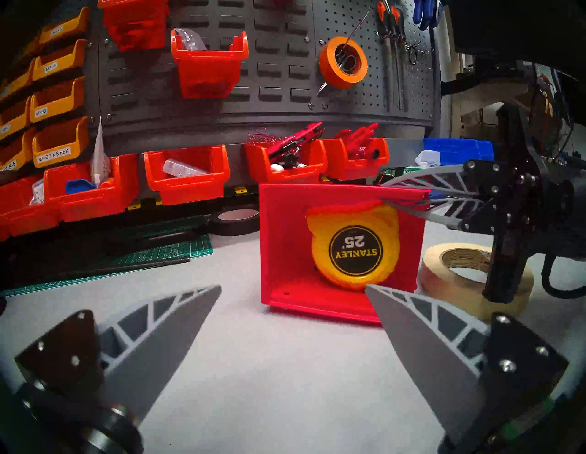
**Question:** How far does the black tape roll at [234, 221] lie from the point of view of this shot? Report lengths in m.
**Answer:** 0.393 m

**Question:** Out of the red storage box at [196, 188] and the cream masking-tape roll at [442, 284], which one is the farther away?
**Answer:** The red storage box

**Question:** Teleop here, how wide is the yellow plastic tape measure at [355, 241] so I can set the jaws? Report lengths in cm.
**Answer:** 7.4 cm

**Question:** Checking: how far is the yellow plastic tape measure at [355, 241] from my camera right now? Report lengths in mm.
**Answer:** 189 mm

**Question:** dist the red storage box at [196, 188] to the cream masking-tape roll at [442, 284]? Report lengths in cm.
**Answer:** 30.1 cm

